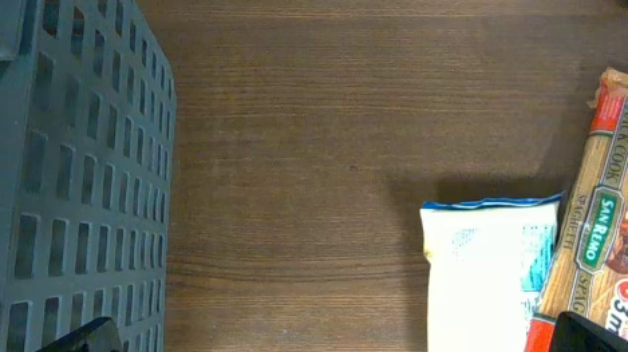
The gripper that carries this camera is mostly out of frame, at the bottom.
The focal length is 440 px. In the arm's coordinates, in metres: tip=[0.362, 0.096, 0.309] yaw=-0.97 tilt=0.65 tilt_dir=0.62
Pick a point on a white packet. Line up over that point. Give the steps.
White packet: pixel (490, 236)
Going straight down, the gripper lands at: (344, 286)
Gap right in the image ~ 0.128 m
Gap up in the image ~ 0.046 m
Image right, in the arm's axes = (cos(yaw), sin(yaw)) = (cos(-0.97), sin(-0.97)) = (0.565, -0.825)
Image up, in the arm's axes = (-sin(yaw), cos(yaw)) = (0.825, 0.565)
Move = gap right * image right + gap up * image up = 0.128 * (0.565, -0.825) + 0.046 * (0.825, 0.565) = (0.110, -0.080) m
Target = tip + move = (0.362, 0.096) + (0.110, -0.080) = (0.472, 0.016) m
Length of the move = sqrt(0.110**2 + (-0.080)**2) = 0.136 m
Lined up before moving (within 0.02 m)? 0.136 >= 0.02, so no
